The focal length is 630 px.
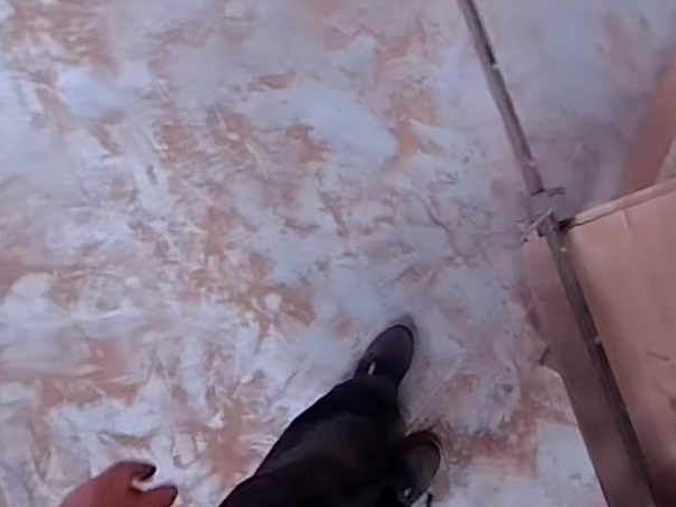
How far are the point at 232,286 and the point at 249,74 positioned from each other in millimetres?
416

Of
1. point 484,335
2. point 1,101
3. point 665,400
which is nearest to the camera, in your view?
point 665,400

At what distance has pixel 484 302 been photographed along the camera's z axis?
1.257 m

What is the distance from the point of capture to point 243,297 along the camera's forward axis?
4.365ft

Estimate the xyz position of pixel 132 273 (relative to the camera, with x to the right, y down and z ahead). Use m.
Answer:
(-0.388, 0.047, 1.354)

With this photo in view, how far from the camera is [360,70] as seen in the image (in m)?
1.302

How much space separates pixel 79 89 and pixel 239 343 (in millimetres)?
574

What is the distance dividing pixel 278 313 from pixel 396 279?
243 mm

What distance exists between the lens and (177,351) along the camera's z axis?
4.363ft

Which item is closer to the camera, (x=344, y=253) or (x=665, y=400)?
(x=665, y=400)

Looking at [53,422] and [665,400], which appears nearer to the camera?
[665,400]

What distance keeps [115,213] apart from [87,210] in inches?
2.08

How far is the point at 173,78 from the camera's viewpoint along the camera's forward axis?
4.386 feet

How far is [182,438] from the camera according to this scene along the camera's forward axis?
4.283 ft

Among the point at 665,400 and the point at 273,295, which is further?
the point at 273,295

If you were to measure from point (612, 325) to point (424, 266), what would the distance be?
0.736 m

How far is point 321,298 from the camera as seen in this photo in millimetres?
1305

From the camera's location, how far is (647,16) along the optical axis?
1.215 meters

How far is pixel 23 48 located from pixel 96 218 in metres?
0.345

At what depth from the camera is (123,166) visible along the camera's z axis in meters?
1.363

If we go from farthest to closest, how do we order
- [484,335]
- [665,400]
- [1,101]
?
1. [1,101]
2. [484,335]
3. [665,400]

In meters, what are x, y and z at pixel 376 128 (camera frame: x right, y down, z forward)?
(0.088, -0.248, 1.298)

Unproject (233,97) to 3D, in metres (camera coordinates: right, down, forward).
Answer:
(-0.187, -0.299, 1.320)
